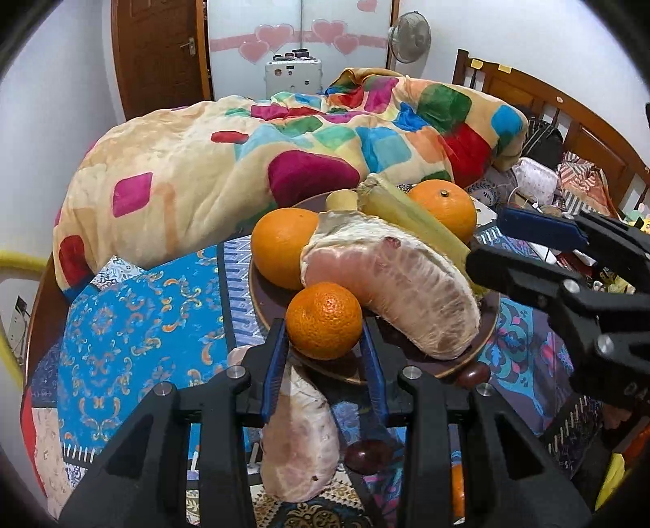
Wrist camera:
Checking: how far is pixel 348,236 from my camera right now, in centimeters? The range from the camera to pixel 348,236 is 13.4 cm.
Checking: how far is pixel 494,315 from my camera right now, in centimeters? The range from the camera to pixel 494,315 is 14.1 cm.
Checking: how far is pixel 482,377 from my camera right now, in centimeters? The range from the camera to pixel 482,377 is 12.1 cm.
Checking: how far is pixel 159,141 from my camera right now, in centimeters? The range from the camera to pixel 159,141 is 44.0 cm.
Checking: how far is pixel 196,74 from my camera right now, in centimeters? The range from the camera to pixel 196,74 is 154.6 cm.
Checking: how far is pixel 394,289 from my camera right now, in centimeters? The range from the camera to pixel 394,289 is 12.7 cm.
